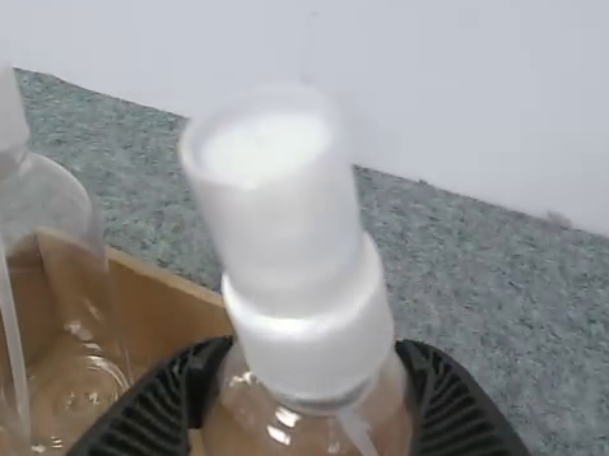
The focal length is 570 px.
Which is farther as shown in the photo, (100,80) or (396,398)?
(100,80)

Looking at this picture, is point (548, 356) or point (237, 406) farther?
point (548, 356)

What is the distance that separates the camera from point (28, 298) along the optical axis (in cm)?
20.2

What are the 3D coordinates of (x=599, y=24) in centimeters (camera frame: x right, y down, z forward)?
(12.6, -8.7, 24.2)

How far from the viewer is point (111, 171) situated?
305mm

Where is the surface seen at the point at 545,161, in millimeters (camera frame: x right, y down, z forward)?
(123, -34, 288)

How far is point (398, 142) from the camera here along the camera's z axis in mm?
312

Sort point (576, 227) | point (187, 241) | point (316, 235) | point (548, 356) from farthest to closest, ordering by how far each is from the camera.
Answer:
point (576, 227) → point (187, 241) → point (548, 356) → point (316, 235)

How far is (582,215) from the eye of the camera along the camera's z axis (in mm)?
300

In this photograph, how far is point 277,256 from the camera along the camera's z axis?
74 millimetres

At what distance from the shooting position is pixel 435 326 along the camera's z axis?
24.6 centimetres

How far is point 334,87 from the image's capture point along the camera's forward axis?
30.5 centimetres

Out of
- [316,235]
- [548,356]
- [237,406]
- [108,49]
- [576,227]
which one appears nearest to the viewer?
[316,235]

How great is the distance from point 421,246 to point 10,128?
0.657 ft

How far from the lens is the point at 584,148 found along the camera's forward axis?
27.8 cm

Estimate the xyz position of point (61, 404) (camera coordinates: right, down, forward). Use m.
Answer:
(-0.084, 0.061, 0.202)

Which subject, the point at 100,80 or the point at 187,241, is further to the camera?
the point at 100,80

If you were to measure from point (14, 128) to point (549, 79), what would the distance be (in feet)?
0.74

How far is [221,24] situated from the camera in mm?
306

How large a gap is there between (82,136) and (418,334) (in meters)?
0.21

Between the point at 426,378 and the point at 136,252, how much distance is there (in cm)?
18.4
